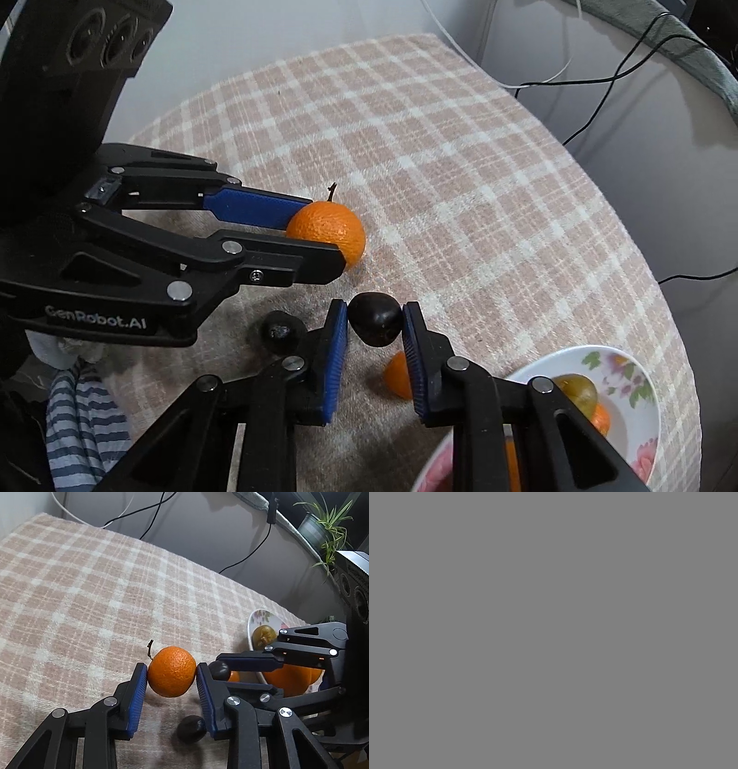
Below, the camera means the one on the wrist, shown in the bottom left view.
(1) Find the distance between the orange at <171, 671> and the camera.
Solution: Maybe 4.3 inches.
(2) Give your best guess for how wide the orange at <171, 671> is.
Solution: My estimate is 1.3 inches.
